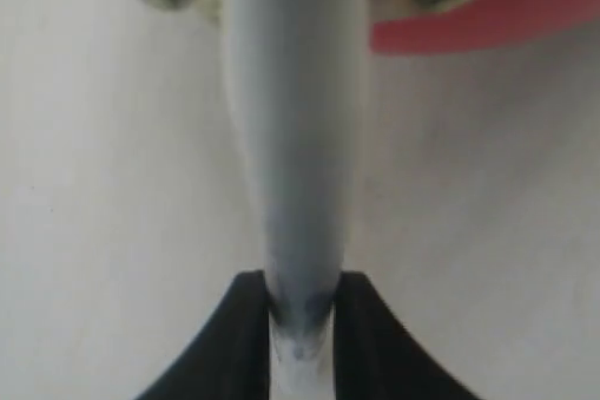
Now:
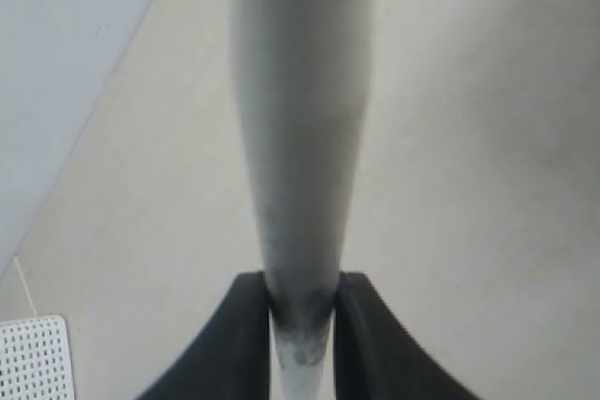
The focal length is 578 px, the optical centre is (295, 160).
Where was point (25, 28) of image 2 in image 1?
out of view
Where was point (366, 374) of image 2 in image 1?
on the gripper
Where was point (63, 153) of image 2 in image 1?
out of view
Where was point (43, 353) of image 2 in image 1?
out of view
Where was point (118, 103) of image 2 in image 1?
out of view
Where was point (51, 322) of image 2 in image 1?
out of view
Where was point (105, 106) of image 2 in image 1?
out of view
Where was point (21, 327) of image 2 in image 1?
out of view
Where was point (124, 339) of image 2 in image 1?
out of view
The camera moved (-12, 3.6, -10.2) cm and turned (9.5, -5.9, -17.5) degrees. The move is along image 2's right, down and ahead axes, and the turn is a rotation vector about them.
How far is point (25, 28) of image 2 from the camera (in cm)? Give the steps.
Same point in image 1: out of view, so can't triangulate
Depth ≈ 49.0 cm
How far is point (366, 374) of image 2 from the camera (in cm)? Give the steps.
Same point in image 1: it moves with the camera, so can't triangulate
Depth ≈ 8.0 cm
